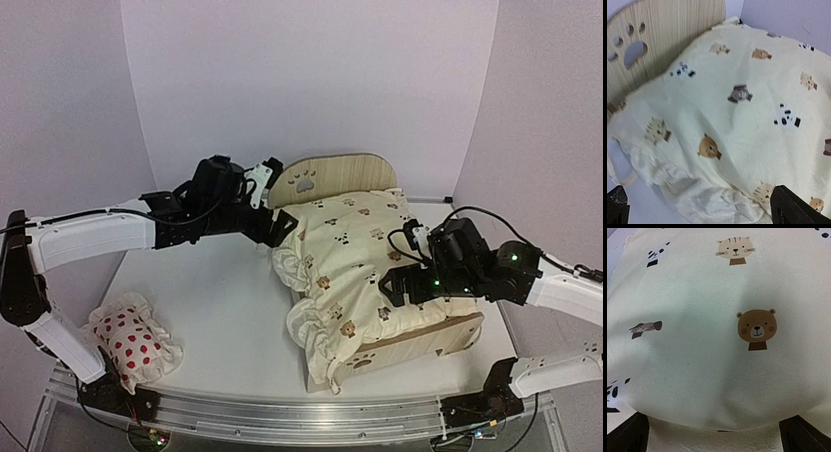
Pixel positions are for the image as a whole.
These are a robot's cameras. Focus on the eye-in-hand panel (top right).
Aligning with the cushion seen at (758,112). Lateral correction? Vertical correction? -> 6.3 centimetres to the right, then 0.5 centimetres up
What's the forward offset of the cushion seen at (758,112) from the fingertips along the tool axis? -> approx. 10.7 centimetres
